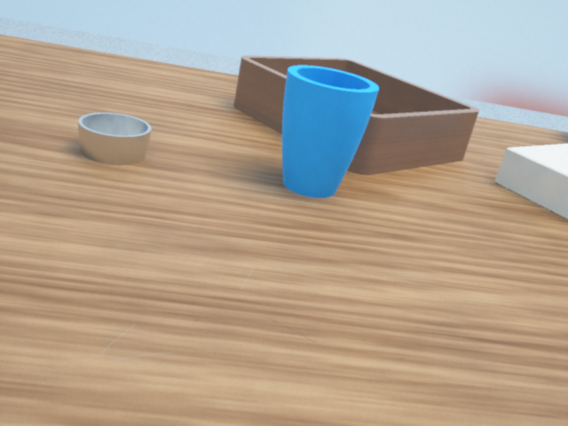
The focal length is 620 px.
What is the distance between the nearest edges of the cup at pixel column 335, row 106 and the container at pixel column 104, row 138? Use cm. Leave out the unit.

7.0

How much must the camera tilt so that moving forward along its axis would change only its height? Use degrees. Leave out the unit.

66

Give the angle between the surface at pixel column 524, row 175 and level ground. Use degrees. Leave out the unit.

90

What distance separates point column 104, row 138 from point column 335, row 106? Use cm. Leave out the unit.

11.7

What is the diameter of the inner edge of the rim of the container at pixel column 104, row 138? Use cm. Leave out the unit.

3.4

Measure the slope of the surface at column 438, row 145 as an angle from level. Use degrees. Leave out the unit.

90

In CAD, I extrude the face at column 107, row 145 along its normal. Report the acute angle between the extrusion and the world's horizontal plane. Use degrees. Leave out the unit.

4

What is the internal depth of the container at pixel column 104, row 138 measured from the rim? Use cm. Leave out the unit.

1.2

